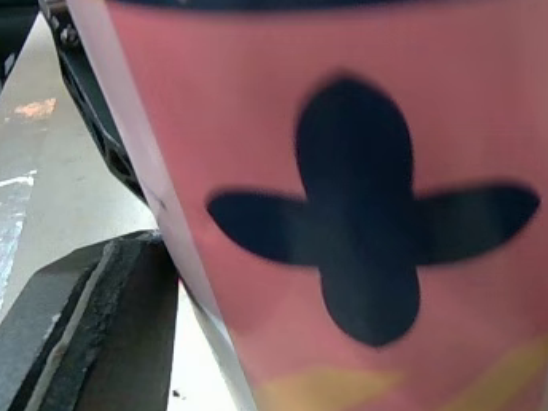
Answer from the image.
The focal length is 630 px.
### How far off is the spot at x=96, y=196 from whoever took this picture?
A) 19 centimeters B) 8 centimeters
A

### Not the pixel distance, the real one: how far is the spot at x=118, y=120 from the spot at x=384, y=336?
A) 4 centimeters B) 8 centimeters C) 2 centimeters
A

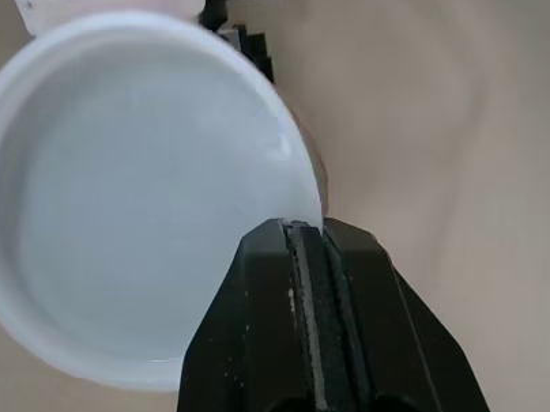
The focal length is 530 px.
### How far off is the spot at x=436, y=123 from whoever took this picture?
A) 26 centimeters B) 42 centimeters
A

### Not the pixel distance, the real one: how far is the spot at x=466, y=178 from the spot at x=364, y=256?
A) 20 centimeters B) 13 centimeters
A

